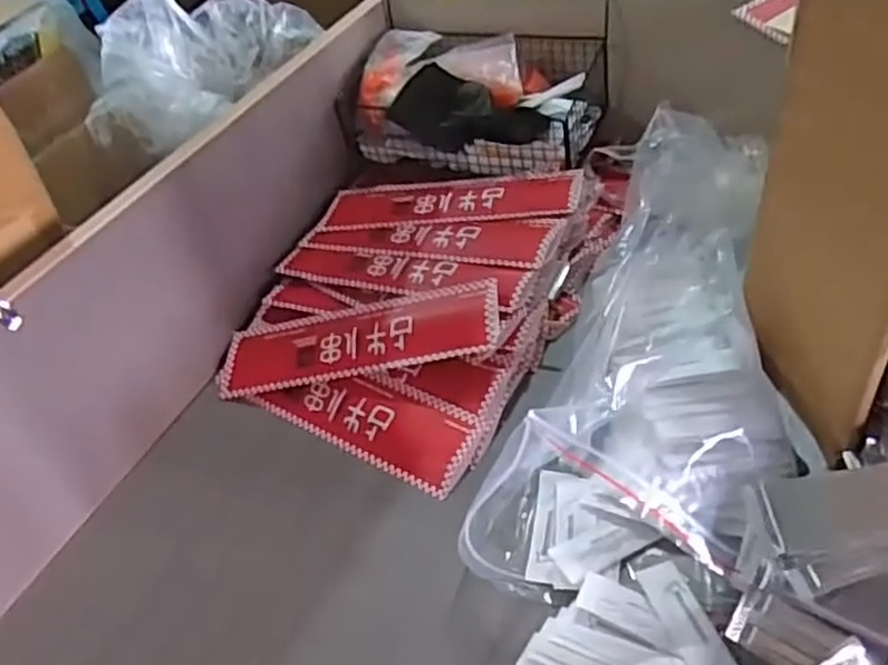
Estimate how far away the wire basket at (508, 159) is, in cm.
84.7
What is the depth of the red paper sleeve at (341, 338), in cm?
69.1
